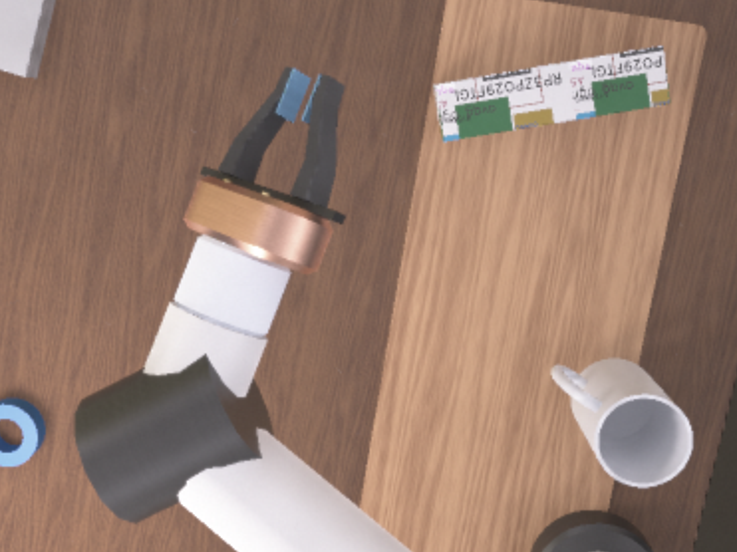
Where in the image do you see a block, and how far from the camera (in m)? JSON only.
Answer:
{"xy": [14, 24], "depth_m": 0.752}

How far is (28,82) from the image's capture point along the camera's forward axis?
787 millimetres

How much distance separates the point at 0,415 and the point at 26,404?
0.94 inches

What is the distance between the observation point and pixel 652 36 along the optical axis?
0.759m

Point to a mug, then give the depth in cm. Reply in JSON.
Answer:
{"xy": [634, 427], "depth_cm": 81.6}

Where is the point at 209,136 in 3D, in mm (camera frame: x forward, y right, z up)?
(790, -137, 121)

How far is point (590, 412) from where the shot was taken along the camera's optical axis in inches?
29.25

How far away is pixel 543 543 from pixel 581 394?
0.167 meters

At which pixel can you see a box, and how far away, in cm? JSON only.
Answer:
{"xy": [553, 94], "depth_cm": 73.5}

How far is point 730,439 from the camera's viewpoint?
153.4 cm

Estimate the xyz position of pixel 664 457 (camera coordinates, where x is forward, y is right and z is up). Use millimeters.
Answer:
(748, 232, -142)

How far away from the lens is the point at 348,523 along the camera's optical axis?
0.551m

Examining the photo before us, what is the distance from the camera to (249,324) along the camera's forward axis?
1.802ft

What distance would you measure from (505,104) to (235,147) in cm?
25.5

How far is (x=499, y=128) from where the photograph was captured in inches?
29.17

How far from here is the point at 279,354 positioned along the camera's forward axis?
32.40 inches
